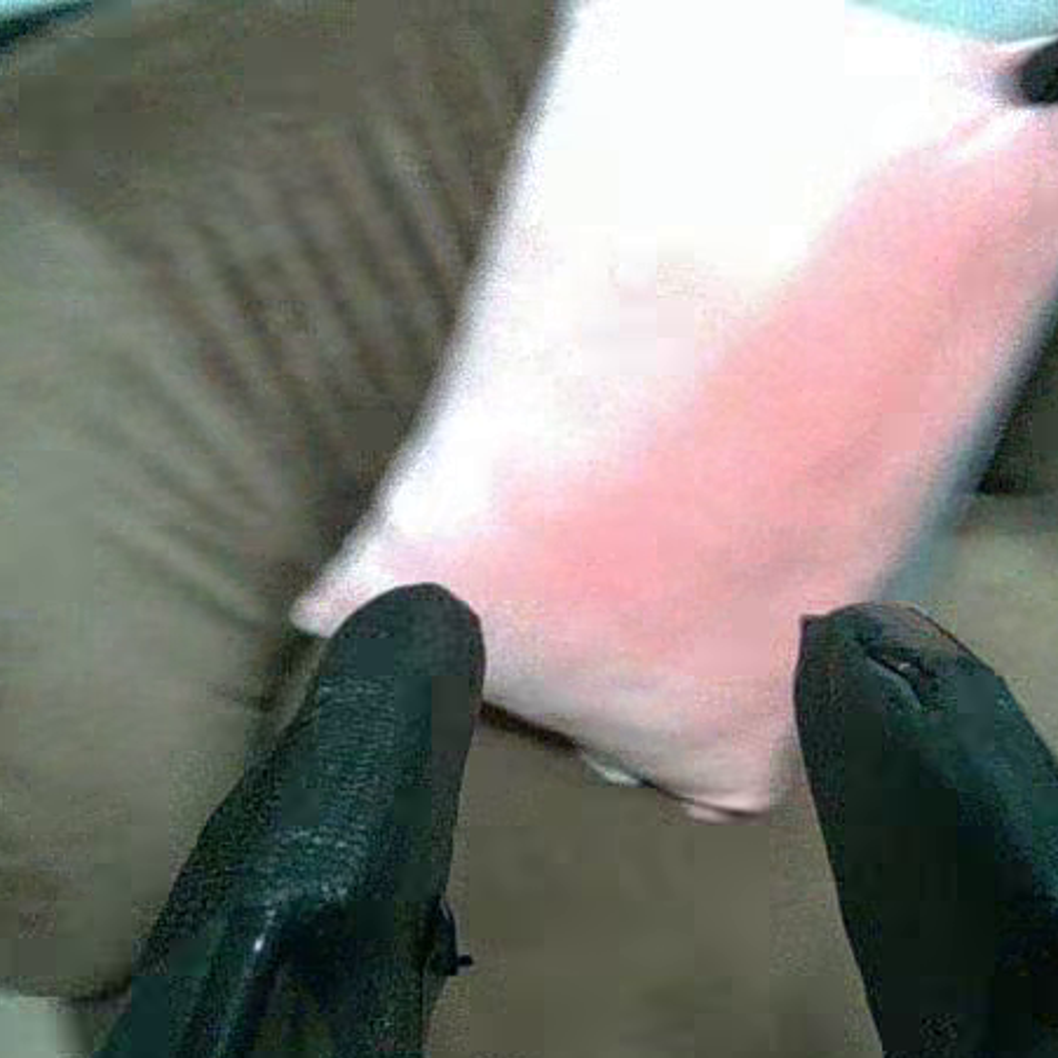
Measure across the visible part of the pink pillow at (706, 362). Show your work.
Actual size ≈ 25.7 cm
Endpoints: (489, 260), (948, 477)
Size in pixels = √((948 − 489)² + (477 − 260)²) = 508 px
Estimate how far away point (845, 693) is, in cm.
8.9
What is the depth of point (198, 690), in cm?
52.5
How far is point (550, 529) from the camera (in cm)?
48.3
